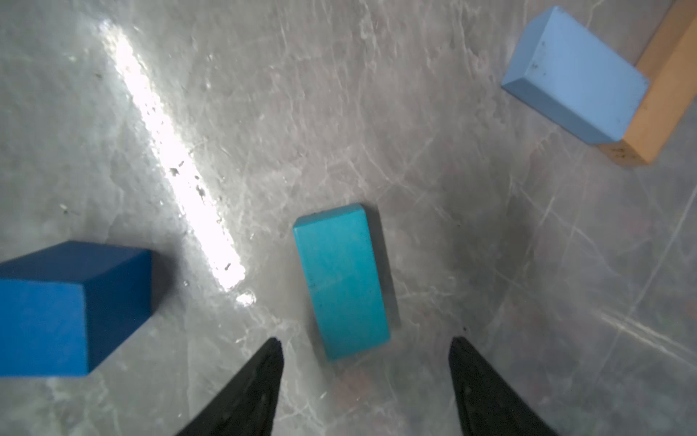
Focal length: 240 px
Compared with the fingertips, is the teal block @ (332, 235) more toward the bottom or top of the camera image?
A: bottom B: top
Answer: B
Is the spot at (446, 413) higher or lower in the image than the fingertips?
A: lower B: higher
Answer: A
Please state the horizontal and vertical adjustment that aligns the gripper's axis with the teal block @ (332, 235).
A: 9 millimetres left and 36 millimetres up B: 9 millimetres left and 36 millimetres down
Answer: A
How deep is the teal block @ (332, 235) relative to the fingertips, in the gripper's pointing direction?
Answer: 23 millimetres.
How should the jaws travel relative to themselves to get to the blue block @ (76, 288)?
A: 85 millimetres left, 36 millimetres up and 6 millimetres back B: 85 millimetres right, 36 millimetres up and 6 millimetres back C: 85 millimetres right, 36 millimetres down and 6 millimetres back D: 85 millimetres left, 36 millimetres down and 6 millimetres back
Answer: A
